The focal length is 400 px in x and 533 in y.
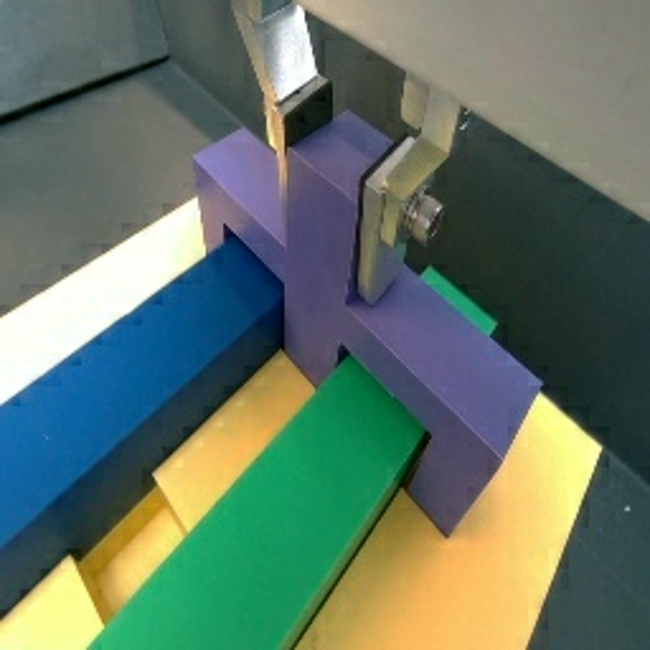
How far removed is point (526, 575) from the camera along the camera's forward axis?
0.494 feet

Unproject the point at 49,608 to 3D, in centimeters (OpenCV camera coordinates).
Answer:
(-8.9, 7.1, 13.0)

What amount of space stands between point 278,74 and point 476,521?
0.145 m

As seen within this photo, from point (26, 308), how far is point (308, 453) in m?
0.150

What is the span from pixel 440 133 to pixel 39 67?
1.351ft

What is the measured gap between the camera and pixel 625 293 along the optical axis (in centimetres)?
21.9

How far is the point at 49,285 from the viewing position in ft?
0.866

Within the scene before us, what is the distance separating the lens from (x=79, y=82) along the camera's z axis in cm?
38.0

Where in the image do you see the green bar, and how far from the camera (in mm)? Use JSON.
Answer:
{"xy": [267, 521], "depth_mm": 125}

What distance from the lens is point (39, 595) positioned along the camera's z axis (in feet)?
0.432

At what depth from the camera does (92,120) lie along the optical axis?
363 millimetres

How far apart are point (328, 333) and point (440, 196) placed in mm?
162

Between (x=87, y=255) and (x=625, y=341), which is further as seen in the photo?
(x=87, y=255)

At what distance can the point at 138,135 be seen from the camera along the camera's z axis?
358 millimetres

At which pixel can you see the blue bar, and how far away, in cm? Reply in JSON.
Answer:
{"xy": [115, 420], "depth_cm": 13.7}

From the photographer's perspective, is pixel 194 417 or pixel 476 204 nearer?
pixel 194 417

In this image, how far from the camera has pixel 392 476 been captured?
0.448ft

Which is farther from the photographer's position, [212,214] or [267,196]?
[212,214]

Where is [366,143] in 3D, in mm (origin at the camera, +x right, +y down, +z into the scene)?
(16, -46, 133)
